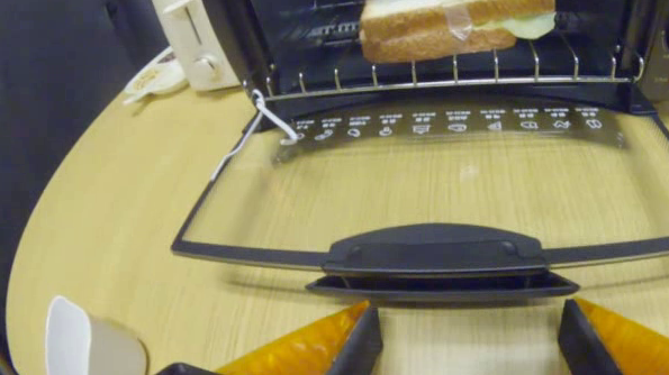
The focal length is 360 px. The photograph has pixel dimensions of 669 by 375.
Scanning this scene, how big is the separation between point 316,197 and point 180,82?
31.6cm

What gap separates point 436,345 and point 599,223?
110 millimetres

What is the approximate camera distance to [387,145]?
240 mm

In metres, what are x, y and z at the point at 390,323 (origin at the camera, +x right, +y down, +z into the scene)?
(0.022, 0.073, 0.158)

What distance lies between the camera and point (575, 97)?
0.177 m

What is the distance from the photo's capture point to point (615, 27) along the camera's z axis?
14.5 cm

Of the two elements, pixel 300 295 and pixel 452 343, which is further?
pixel 300 295

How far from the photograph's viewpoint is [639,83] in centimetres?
15.6

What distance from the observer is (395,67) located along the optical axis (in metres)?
0.208

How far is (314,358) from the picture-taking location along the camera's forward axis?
0.112m

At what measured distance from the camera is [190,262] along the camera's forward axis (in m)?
0.227

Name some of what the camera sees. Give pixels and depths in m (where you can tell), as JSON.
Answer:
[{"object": "glass toaster oven door", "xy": [461, 186]}, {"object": "wire rack", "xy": [437, 75]}, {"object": "white plate", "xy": [84, 359]}, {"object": "small white appliance", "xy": [191, 23], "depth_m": 0.298}]

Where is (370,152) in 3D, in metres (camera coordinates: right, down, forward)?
(0.024, -0.027, 0.240)

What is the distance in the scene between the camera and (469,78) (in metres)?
0.193

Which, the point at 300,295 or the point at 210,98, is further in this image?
the point at 210,98

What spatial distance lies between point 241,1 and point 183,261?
7.69 inches

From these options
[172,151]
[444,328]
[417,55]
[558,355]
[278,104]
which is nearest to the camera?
[558,355]

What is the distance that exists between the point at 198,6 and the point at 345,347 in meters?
0.325
